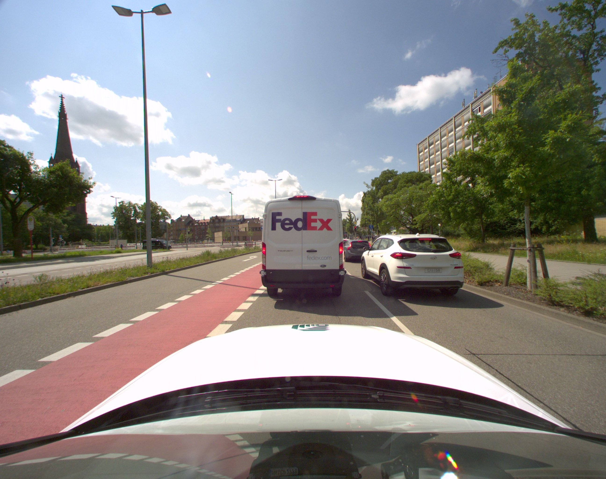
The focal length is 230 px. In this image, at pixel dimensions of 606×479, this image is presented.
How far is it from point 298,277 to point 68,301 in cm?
585

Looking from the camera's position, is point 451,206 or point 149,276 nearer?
point 149,276

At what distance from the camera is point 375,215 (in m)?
19.8

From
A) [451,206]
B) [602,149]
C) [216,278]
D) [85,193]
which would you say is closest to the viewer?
[602,149]

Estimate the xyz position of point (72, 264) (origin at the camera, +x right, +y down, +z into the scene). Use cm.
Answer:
(-1839, 203, 1774)

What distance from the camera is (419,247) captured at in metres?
6.41

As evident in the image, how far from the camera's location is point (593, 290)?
159 inches

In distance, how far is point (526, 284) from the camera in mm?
5830

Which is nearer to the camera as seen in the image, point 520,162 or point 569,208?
point 520,162

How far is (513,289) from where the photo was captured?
586cm

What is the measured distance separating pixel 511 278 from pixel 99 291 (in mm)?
12101

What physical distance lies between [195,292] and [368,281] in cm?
566

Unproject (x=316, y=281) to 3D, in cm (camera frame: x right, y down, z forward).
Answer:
(22, 98, 522)

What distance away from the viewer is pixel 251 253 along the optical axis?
23.4 metres

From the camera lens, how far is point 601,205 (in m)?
11.7

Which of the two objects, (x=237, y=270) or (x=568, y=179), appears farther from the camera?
(x=568, y=179)

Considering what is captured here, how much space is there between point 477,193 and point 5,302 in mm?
11988

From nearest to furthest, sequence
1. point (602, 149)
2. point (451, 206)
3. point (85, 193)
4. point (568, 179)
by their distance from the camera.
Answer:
1. point (602, 149)
2. point (568, 179)
3. point (451, 206)
4. point (85, 193)

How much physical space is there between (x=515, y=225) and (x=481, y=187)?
86.4ft

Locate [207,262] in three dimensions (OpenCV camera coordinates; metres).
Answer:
(-6.18, 1.48, 14.04)

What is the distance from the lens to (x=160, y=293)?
21.5 feet

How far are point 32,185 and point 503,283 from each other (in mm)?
35474

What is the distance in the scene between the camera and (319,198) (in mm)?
5365
